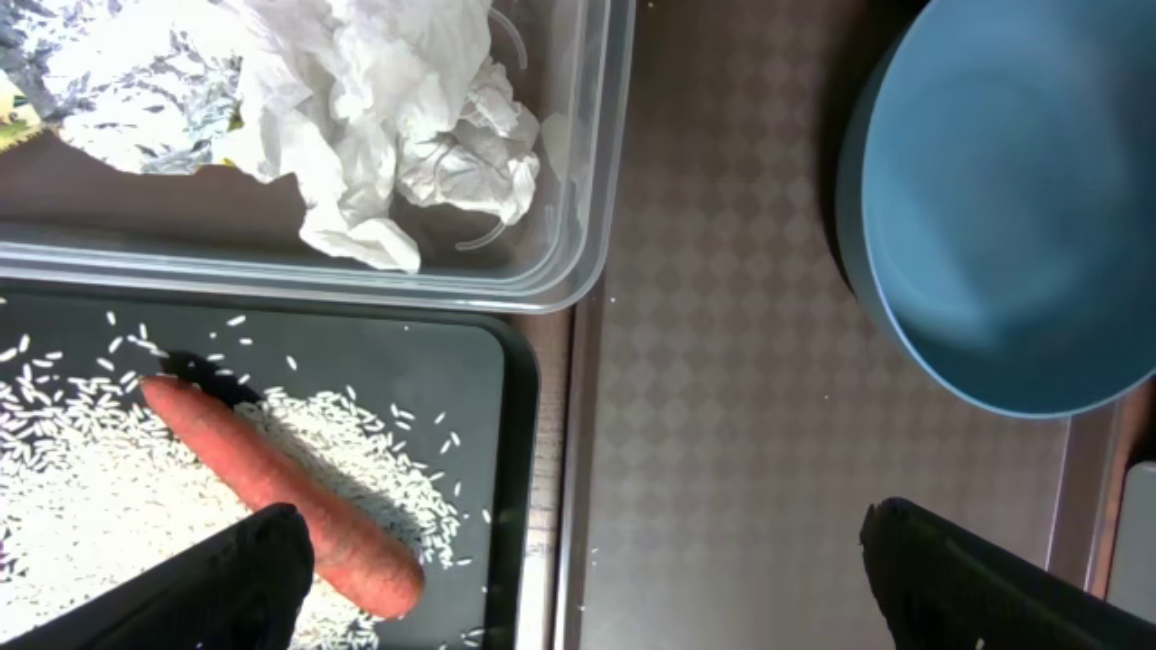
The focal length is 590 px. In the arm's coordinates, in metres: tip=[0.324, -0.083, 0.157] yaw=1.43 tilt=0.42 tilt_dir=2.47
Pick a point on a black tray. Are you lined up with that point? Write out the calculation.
Black tray: pixel (492, 389)
Going straight down, the gripper lands at: (495, 367)
Offset right in the image ≈ -0.002 m
Offset up in the image ≈ -0.009 m
Image right, in the arm's axes = (cos(yaw), sin(yaw)) = (cos(1.43), sin(1.43)) = (0.140, 0.990)
Image up, in the arm's axes = (-sin(yaw), cos(yaw)) = (-0.990, 0.140)
Move = offset right × image right + offset up × image up = -0.002 × (0.140, 0.990) + (-0.009) × (-0.990, 0.140) = (0.009, -0.003) m
Target = tip + move = (0.324, -0.083) + (0.009, -0.003) = (0.333, -0.086) m
Distance to move = √(0.009² + (-0.003)²) = 0.009 m
Lined up (within 0.02 m)? 0.009 < 0.02, so yes
